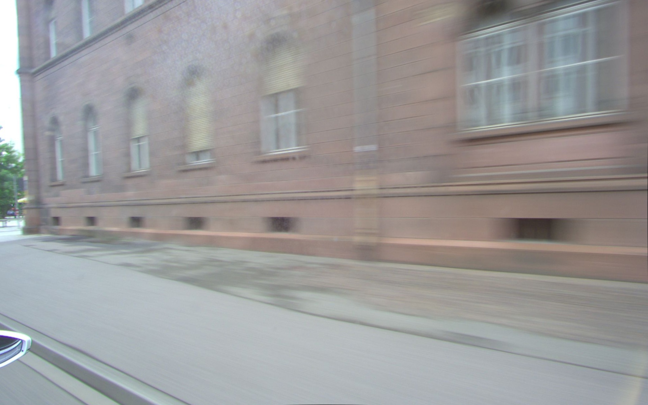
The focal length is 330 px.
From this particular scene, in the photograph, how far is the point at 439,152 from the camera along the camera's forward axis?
19.8 ft

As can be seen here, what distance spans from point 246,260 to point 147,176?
5.99m

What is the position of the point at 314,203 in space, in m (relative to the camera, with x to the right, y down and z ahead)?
(-0.21, -0.11, 7.36)

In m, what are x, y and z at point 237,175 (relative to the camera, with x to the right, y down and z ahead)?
(-2.30, -0.84, 8.78)

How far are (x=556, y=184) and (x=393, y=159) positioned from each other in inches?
106

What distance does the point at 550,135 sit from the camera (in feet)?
17.6

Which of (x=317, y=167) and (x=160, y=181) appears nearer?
(x=317, y=167)

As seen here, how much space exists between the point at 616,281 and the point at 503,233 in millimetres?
1520

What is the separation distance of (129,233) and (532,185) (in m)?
11.7

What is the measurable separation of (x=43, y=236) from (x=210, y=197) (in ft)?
32.0

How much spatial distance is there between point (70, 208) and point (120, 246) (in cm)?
638

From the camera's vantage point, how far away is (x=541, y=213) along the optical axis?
5140 millimetres

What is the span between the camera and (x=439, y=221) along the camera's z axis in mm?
5968

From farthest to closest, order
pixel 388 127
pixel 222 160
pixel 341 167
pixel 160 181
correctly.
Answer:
pixel 160 181
pixel 222 160
pixel 341 167
pixel 388 127

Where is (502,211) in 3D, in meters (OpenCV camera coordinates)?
(2.92, 0.05, 5.43)

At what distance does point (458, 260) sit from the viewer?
574 centimetres

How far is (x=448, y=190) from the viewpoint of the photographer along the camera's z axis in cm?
586

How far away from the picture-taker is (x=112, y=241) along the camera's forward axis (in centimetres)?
1158

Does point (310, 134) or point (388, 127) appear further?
point (310, 134)

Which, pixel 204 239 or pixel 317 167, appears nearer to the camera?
pixel 317 167

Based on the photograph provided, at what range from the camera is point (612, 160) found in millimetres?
4979

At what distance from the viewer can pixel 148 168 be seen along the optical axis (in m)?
11.0

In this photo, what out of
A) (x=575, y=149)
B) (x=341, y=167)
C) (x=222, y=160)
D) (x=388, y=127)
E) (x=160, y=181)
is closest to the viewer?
(x=575, y=149)
